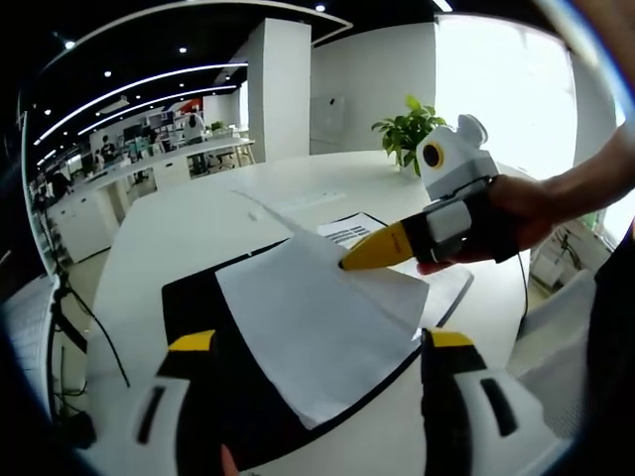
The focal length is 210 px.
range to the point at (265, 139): 98.6 in
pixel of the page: (309, 328)
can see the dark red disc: no
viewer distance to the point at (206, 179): 31.8 in
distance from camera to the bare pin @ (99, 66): not in frame
